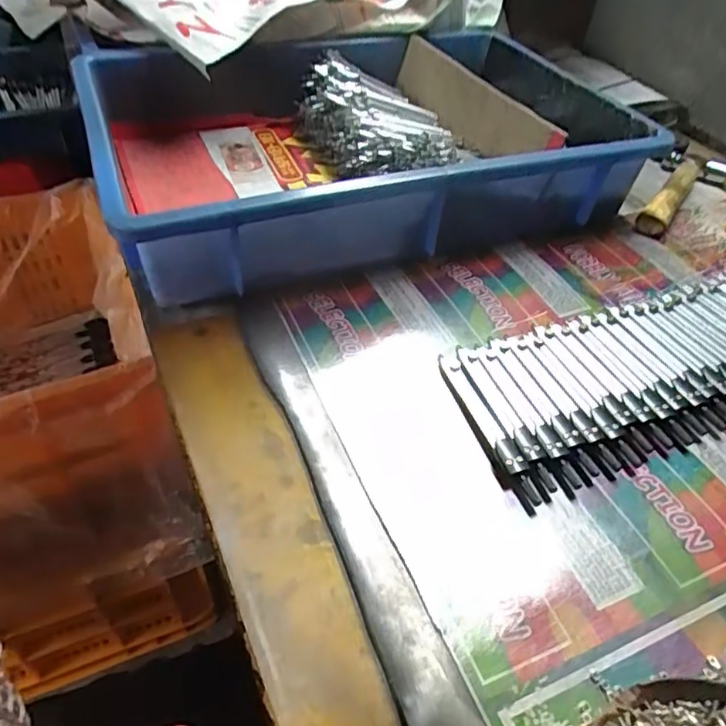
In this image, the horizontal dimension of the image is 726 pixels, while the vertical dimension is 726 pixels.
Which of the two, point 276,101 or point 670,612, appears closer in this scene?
point 670,612

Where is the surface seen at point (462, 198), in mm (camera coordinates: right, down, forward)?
(71, -118, 412)

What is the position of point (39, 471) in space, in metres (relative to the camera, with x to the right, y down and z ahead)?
(-0.311, 0.104, 0.553)

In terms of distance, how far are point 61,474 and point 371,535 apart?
0.409 m

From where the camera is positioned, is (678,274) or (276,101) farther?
(276,101)

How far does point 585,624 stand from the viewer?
10.36 inches

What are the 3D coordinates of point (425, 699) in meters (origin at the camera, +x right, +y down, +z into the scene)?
(0.025, 0.135, 0.231)

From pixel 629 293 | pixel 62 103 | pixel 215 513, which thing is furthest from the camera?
pixel 62 103

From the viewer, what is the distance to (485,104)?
0.486m

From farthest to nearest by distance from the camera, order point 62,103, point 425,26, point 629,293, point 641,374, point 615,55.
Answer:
1. point 62,103
2. point 615,55
3. point 425,26
4. point 629,293
5. point 641,374

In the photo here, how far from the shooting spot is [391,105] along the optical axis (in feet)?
1.673

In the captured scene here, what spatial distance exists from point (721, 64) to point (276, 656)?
69.4cm

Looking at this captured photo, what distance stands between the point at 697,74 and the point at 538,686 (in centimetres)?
66.0

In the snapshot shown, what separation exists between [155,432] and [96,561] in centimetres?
20.5

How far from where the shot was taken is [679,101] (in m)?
0.628

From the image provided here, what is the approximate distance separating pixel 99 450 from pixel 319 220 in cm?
34.5

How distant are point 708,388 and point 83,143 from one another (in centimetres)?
76.4

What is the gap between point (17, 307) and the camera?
31.04 inches

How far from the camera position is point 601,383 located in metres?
0.359

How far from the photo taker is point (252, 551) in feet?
0.908

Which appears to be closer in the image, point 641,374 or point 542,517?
point 542,517

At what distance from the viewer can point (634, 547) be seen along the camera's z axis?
0.956 ft

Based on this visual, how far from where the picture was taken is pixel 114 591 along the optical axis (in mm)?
662
